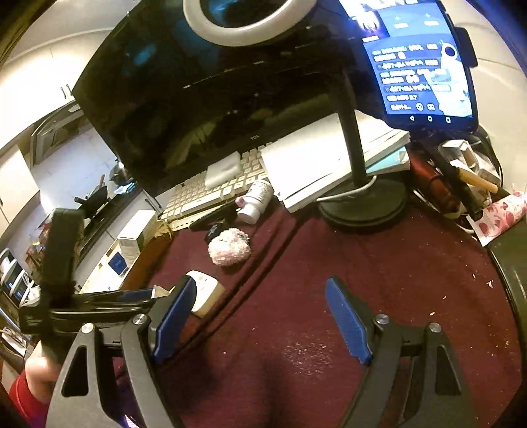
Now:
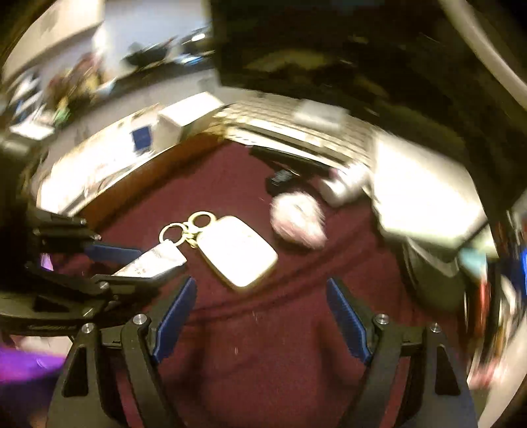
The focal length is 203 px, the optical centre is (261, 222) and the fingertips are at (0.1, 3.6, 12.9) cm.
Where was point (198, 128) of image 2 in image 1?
[149, 235]
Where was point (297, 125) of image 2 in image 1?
[212, 189]
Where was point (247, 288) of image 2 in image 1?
[211, 309]
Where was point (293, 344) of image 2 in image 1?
[263, 330]
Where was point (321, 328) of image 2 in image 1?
[280, 309]
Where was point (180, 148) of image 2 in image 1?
[145, 255]
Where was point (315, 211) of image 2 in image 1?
[236, 234]
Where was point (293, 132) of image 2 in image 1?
[211, 196]
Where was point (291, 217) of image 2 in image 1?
[218, 248]
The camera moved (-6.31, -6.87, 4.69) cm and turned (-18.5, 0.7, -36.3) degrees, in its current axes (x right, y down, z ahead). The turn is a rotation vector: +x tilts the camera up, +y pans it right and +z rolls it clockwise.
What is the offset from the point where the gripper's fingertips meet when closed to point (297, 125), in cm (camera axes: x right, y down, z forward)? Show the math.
Same point in image 1: (212, 189)
Lens distortion: too large to triangulate
Depth ~ 29.1 cm
Right of the camera ~ 5.7 cm
Down from the camera ~ -15.3 cm
From the fingertips = (right, down, depth) - fingertips = (5.7, -15.3, 29.1) - (0.1, 3.6, 12.9) = (5.6, -18.9, 16.2) cm
Between the fingers? no
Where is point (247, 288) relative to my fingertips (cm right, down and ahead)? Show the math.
Same point in image 1: (211, 309)
Lens distortion: small
Corrected for the turn = (211, 309) rotated by (18.5, -0.7, 36.3) degrees = (191, 199)
Parallax in y = 199 - 288 = -89 px
Pixels from centre = 199 - 222 = -23 px
Depth = (focal length * move down - pixels from centre * move ahead) / parallax = (203 * (-6.87) - (-23) * 4.69) / (-89) = (-1394.61 - (-107.87)) / (-89) = -1286.74 / (-89) = 14.5 cm
Right of the camera = (x - centre x) * depth / focal length = (247 - 261) * 14.5 / 203 = -1.0 cm
Down from the camera = (y - centre y) * depth / focal length = (288 - 222) * 14.5 / 203 = 4.7 cm
From the fingertips = (right, down, depth) - fingertips = (-1.0, 4.7, 14.5) - (0.1, 3.6, 12.9) = (-1.1, 1.1, 1.6) cm
Between the fingers? maybe
